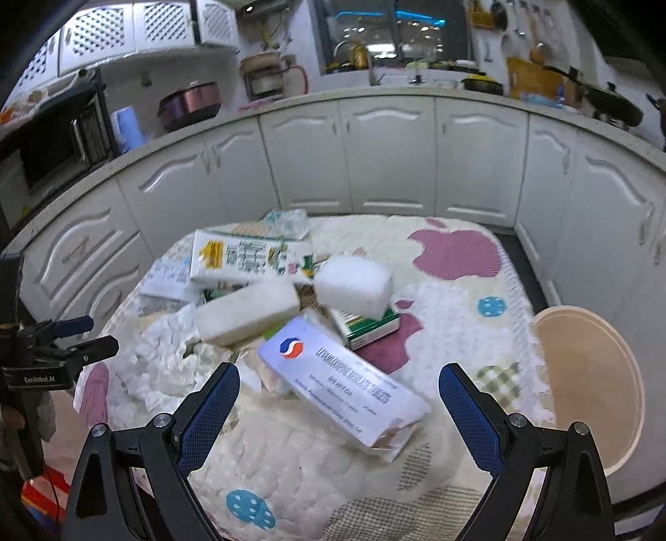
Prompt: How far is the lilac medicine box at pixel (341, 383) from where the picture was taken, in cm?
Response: It's roughly 16.4 centimetres from the lens.

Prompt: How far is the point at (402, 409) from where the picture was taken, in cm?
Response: It's roughly 14.6 centimetres from the lens.

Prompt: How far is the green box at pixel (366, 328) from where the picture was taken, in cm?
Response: It's roughly 20.5 centimetres from the lens.

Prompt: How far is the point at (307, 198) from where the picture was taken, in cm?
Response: It's roughly 143.7 centimetres from the lens.

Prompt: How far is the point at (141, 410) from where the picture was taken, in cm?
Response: It's roughly 18.8 centimetres from the lens.

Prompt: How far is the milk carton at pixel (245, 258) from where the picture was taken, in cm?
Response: It's roughly 22.5 centimetres from the lens.

